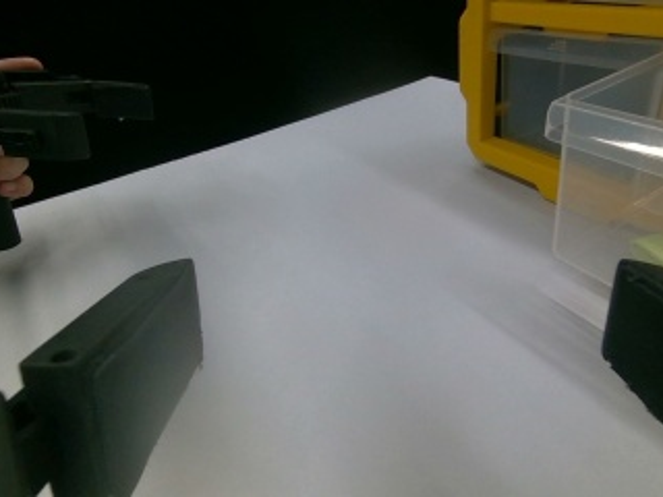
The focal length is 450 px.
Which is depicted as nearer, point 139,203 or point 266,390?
point 266,390

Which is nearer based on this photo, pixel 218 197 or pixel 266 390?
pixel 266 390

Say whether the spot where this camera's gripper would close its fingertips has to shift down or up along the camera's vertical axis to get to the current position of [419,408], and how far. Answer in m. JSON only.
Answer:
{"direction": "down", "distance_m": 0.059}

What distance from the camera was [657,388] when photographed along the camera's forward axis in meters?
0.075

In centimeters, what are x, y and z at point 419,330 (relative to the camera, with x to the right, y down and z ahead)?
(4.4, 4.1, 22.3)

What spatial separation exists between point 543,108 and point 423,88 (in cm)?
27.0

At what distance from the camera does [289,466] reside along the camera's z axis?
178 millimetres

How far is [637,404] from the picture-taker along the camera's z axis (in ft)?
0.556

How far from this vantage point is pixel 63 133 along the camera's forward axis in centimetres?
23.0

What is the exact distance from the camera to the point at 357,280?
0.866 feet

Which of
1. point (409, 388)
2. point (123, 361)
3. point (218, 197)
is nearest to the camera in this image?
point (123, 361)

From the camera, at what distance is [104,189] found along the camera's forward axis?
434 mm

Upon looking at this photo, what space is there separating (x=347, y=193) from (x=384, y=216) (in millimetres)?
49

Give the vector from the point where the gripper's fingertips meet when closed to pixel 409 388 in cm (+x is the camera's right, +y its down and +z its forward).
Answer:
(1.9, 5.3, 8.5)

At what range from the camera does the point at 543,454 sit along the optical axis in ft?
0.532

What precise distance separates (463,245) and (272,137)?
275 mm

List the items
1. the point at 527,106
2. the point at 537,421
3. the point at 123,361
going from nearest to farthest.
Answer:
the point at 123,361
the point at 537,421
the point at 527,106

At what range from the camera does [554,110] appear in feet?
0.559

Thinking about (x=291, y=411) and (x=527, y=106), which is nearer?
(x=291, y=411)

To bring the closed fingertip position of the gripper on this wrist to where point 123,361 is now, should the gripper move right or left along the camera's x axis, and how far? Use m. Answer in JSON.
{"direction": "left", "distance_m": 0.047}

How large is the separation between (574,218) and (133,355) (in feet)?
0.608

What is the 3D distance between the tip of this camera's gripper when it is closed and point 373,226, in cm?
19.8

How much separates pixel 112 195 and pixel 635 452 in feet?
1.391

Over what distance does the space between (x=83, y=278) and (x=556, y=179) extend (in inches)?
12.66

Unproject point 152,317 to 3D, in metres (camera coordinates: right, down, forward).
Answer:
(-0.030, 0.012, 0.077)

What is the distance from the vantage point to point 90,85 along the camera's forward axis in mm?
311

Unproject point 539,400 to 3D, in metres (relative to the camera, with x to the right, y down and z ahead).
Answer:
(0.086, 0.063, 0.180)
